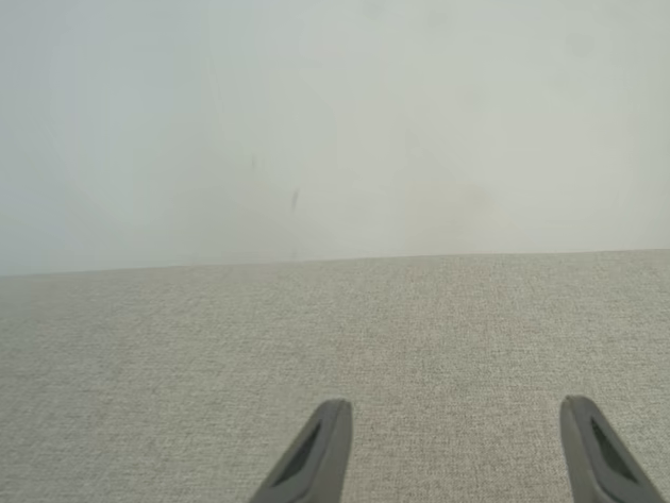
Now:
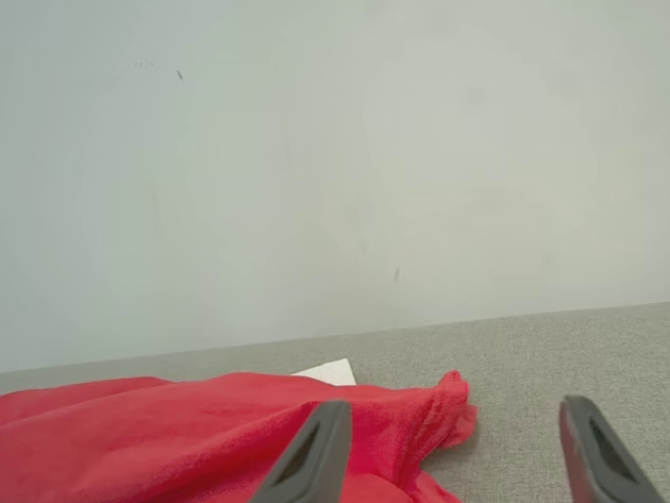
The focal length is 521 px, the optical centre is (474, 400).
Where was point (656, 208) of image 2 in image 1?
[600, 143]
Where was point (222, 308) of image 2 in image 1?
[71, 227]
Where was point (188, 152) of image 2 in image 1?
[18, 17]
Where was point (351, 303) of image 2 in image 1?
[235, 230]
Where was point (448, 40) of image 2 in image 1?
out of view
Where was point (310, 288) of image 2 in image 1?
[182, 208]
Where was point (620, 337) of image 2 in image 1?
[546, 286]
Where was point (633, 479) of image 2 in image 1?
on the gripper
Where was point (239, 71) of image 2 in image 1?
out of view
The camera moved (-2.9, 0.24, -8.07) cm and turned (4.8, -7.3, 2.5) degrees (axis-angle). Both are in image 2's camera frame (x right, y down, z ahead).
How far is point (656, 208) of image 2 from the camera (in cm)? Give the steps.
In image 1: (600, 143)
Lens distortion: small
Without the rotation = (600, 143) rotated by (-4.8, 7.3, -2.5) degrees = (656, 180)
Disparity in y = 180 - 208 = -28 px
Pixels from centre = 180 - 400 = -220 px
Depth = (focal length * move down - pixels from centre * move ahead) / disparity = (521 * 0.24 - (-220) * (-8.07)) / (-28) = (125.04 - 1775.4) / (-28) = -1650.36 / (-28) = 58.9 cm
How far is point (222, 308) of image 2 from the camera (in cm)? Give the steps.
In image 1: (71, 227)
Lens distortion: too large to triangulate
Depth ~ 67.3 cm
